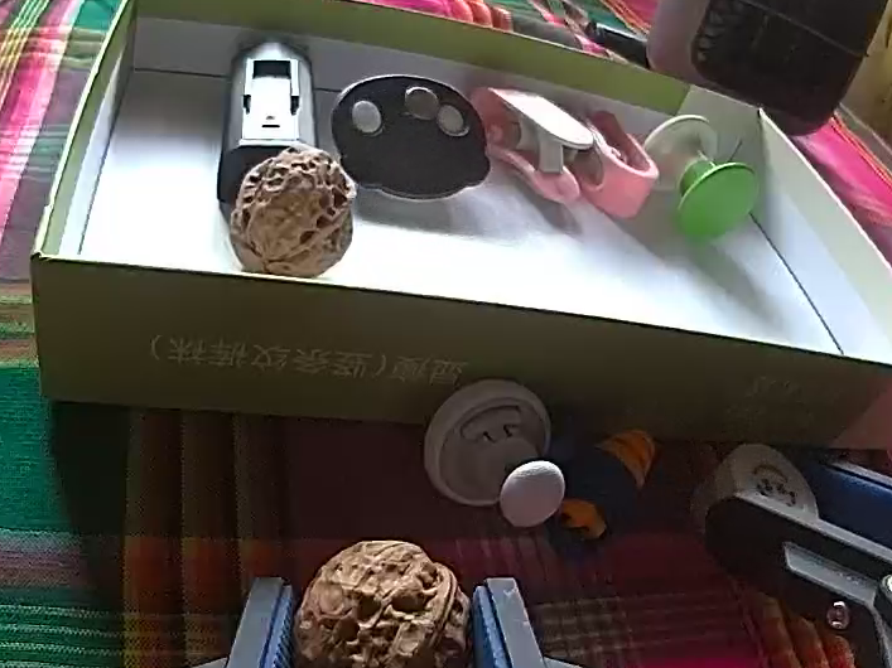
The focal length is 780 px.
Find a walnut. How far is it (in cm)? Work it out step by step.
Position in the image: (294, 206)
Edges: (233, 209), (351, 213)
Span in the image = sqrt((351 - 233)^2 + (213 - 209)^2) = 118 px
Physical span: about 2.6 cm
Distance from the camera = focal length * physical span / span in the image = 780 * 2.6 / 118 = 17.2 cm
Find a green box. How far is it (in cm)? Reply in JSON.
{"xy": [525, 308], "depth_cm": 13.7}
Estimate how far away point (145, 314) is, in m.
0.127
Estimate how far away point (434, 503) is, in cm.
15.2
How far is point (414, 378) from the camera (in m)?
0.148
